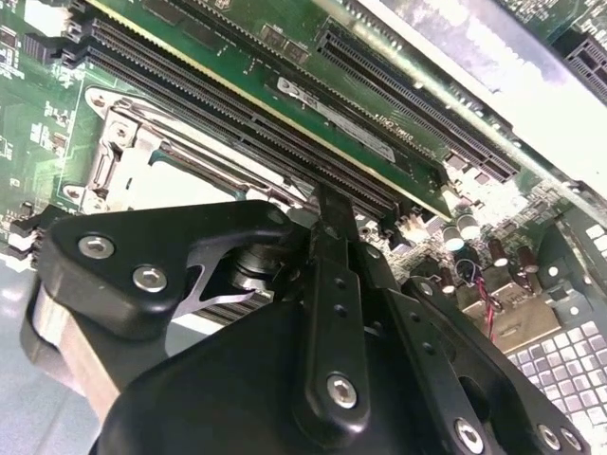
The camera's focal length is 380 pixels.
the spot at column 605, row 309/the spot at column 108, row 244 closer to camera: spot at column 108, row 244
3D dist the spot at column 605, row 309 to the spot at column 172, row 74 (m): 0.195
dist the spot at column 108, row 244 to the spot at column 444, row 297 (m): 0.097
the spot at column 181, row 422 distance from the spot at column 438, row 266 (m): 0.164
